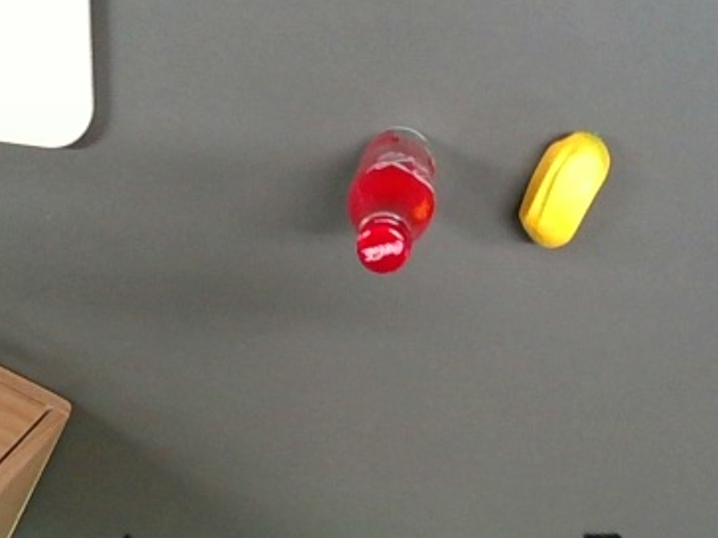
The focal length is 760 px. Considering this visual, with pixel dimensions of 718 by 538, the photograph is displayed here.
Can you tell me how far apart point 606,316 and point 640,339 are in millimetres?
34

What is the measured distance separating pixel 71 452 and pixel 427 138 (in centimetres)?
40.7

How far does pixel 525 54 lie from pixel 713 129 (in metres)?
0.14

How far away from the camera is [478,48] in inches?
20.16

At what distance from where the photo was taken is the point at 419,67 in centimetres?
52.1

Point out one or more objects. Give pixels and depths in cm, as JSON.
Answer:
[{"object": "bottle", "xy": [391, 200], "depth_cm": 40.9}]

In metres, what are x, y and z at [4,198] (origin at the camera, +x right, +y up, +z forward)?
(-0.265, 0.053, 0.583)

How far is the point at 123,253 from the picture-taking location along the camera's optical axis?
0.59 meters

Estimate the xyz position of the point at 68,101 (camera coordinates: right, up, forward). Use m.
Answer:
(-0.204, 0.118, 0.547)

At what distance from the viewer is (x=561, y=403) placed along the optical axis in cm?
60.5

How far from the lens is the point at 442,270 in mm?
573

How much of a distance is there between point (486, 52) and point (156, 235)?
0.28 meters

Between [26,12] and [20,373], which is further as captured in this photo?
[20,373]

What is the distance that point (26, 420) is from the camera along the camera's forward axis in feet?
1.97

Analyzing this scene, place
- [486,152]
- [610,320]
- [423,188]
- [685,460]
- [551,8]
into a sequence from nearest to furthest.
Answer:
1. [423,188]
2. [551,8]
3. [486,152]
4. [610,320]
5. [685,460]

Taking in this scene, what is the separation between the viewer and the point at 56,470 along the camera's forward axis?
671 mm

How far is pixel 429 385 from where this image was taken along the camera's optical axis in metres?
0.61

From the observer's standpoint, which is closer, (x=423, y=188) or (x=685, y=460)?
(x=423, y=188)
